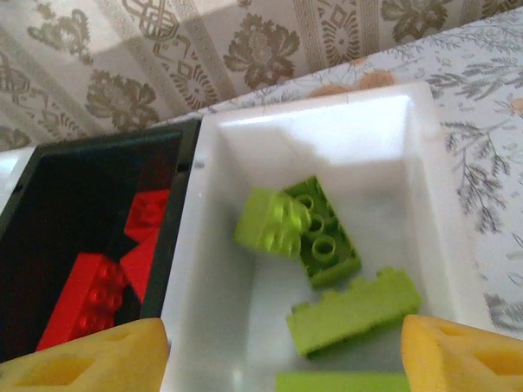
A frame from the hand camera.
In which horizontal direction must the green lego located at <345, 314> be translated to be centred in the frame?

left

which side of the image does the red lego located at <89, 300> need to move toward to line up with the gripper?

right

